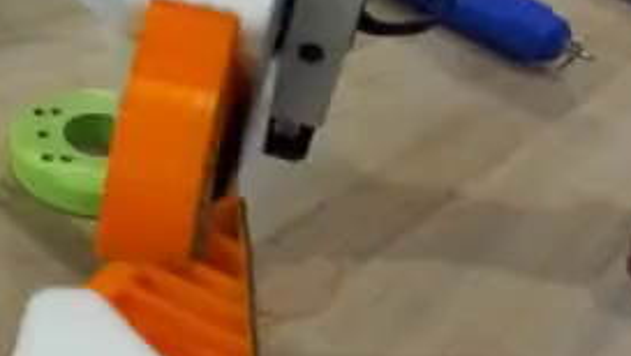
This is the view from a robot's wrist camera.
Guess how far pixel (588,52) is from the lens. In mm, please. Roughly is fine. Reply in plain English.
That's 721 mm.
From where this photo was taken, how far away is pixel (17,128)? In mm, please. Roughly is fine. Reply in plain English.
Close to 412 mm.
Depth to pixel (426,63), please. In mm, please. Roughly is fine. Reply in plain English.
It's 629 mm away.
